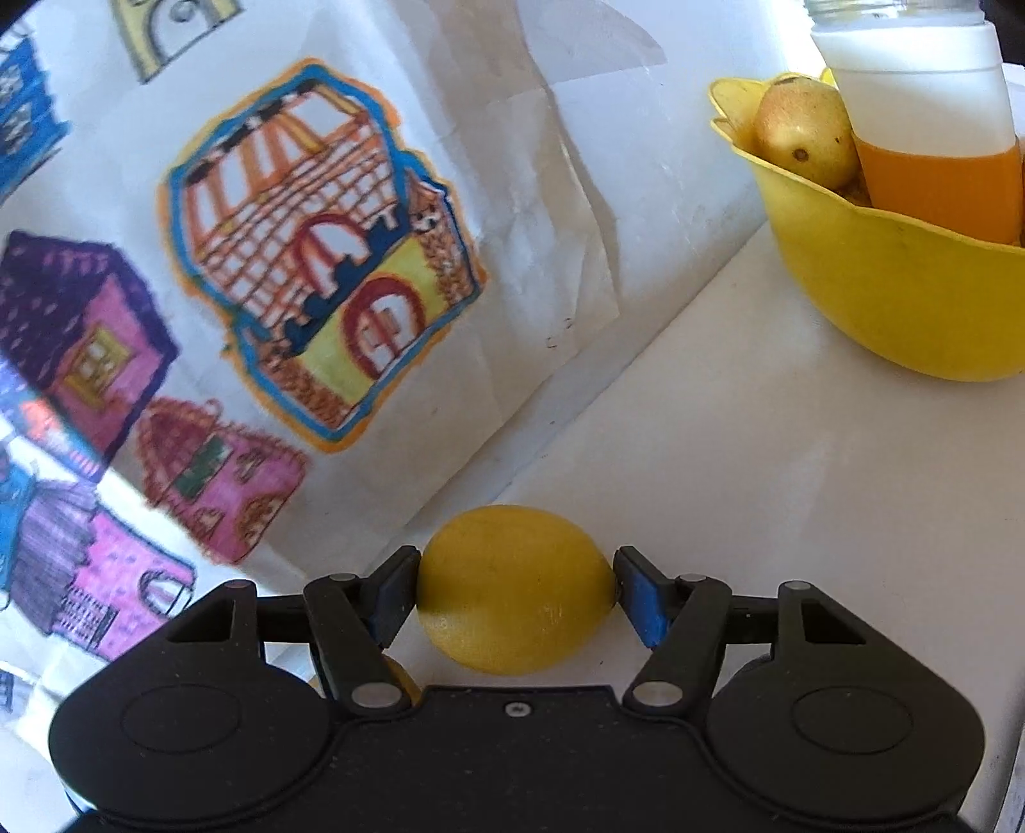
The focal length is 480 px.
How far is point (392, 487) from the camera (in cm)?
16.6
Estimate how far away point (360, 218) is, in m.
0.12
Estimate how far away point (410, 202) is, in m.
0.13
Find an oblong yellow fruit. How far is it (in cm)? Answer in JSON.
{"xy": [514, 588], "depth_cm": 11.3}
